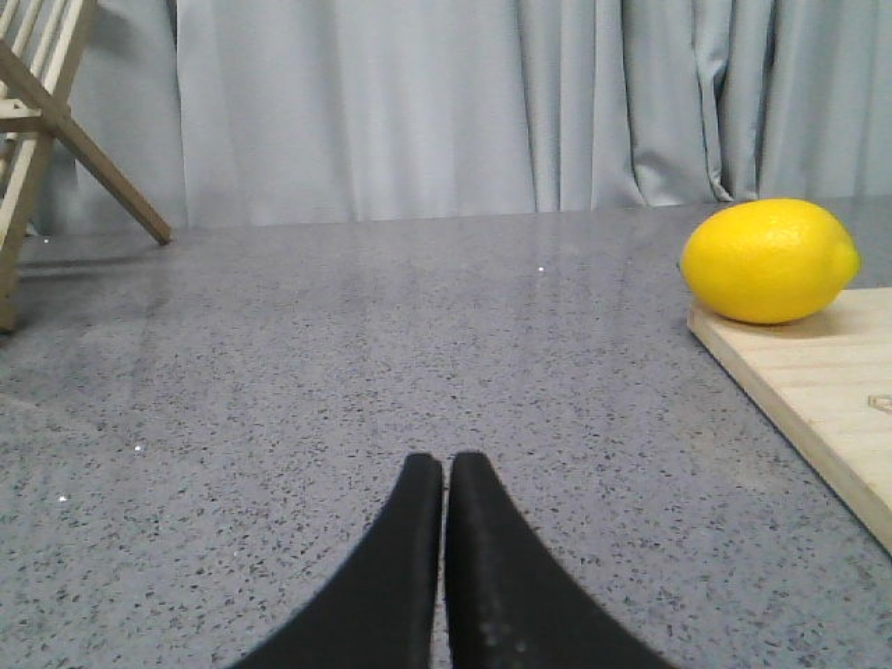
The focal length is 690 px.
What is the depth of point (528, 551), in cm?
8.3
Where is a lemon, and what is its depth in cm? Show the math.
Location: (767, 261)
Opposite edges: (754, 200), (784, 321)
Size in the image = √((784 - 754)² + (321 - 200)²) = 125 px
True size ≈ 6.6 cm
Depth = focal length × true size / size in the image = 690 × 6.6 / 125 = 36.4 cm
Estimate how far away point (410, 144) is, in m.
0.73
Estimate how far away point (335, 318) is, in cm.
47.7
